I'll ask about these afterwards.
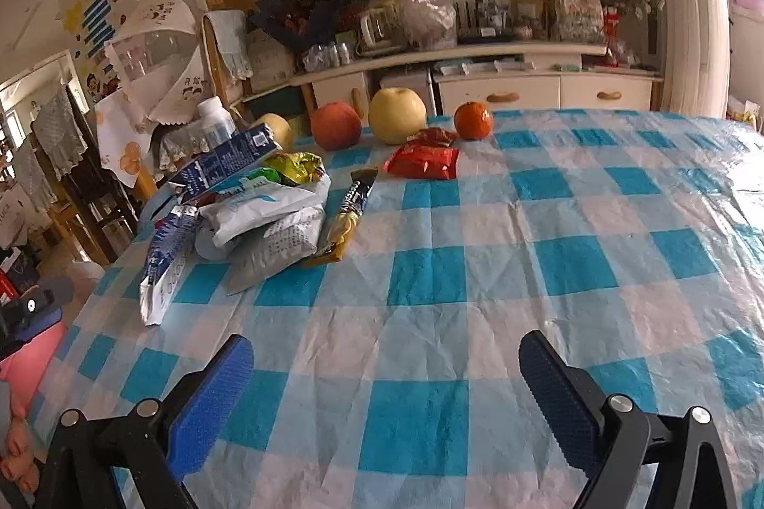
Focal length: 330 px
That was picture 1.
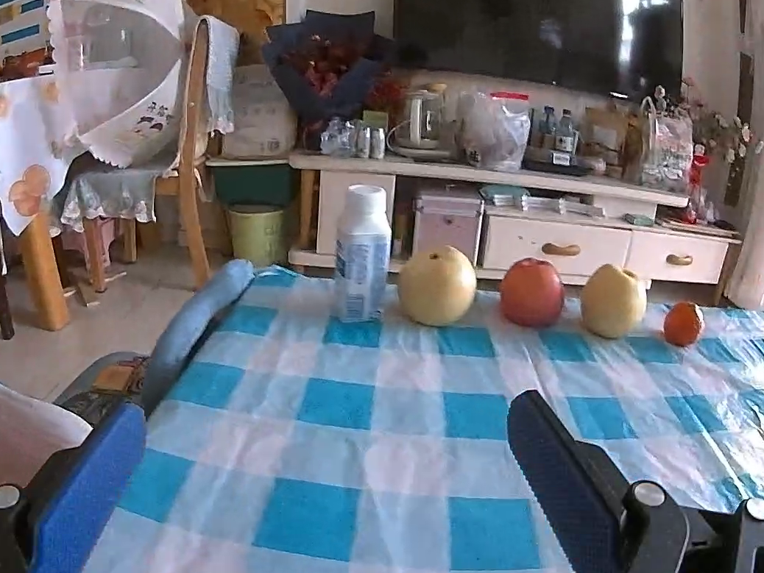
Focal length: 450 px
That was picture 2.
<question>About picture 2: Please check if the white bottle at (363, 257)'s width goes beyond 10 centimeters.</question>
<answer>no</answer>
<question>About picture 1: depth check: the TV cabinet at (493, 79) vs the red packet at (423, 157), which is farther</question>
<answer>TV cabinet</answer>
